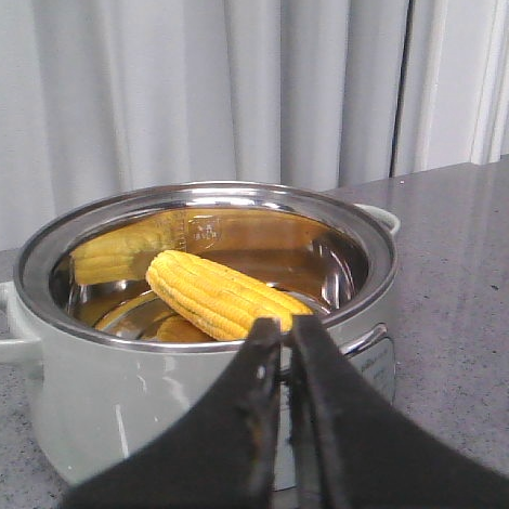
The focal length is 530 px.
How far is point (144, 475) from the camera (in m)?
0.06
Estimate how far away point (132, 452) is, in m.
0.27
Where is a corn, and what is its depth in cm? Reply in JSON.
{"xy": [214, 297], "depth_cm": 37.6}
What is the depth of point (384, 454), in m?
0.06
